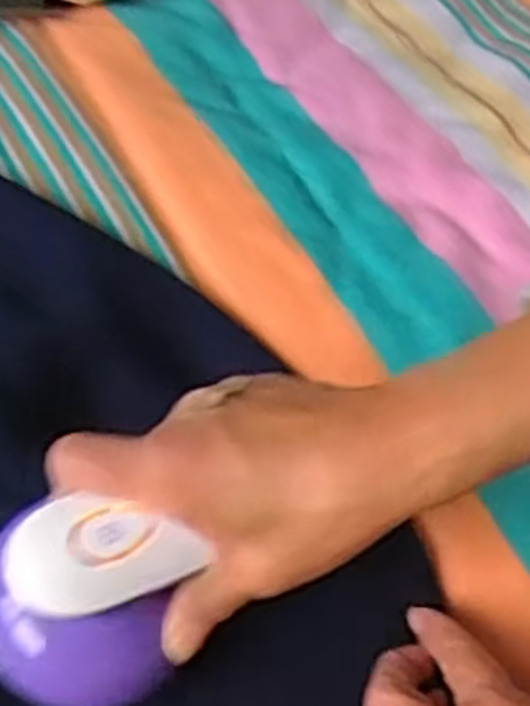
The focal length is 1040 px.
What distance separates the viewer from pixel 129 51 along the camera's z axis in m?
0.628

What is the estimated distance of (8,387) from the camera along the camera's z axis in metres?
0.431

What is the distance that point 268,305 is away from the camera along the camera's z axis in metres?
0.499

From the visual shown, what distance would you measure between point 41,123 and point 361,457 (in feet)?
1.068

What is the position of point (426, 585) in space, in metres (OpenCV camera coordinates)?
(0.065, 0.094, 0.425)

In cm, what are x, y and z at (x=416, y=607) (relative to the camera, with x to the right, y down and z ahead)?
(6.0, 10.1, 41.5)

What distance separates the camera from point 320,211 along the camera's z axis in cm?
54.6

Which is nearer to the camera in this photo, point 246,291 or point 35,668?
point 35,668

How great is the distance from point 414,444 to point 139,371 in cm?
15.9

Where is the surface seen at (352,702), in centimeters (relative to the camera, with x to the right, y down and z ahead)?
(3.2, 12.9, 38.8)

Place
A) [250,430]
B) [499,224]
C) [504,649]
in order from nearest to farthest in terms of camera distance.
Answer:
[250,430] < [504,649] < [499,224]

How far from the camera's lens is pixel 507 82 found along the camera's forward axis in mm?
639

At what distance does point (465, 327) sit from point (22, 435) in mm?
213

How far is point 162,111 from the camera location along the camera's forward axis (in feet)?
1.934

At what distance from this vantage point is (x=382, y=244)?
533 mm

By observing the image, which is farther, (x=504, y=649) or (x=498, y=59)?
(x=498, y=59)

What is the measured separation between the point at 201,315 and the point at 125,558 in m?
0.168

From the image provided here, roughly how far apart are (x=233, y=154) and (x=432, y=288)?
0.141 metres

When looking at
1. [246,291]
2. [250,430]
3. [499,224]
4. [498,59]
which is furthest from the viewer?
[498,59]

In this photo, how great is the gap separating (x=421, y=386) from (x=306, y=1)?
1.376 feet

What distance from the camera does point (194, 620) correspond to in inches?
14.38

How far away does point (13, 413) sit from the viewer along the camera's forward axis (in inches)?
16.77

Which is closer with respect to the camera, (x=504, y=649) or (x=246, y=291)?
(x=504, y=649)
